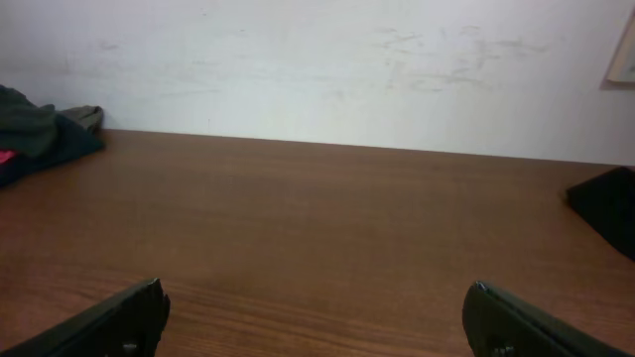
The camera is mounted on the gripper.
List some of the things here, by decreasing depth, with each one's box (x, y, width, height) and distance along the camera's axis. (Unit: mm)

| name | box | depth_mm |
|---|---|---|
| black cloth | [0, 115, 104, 72] | 573 |
| dark green cloth | [0, 85, 59, 73] | 505 |

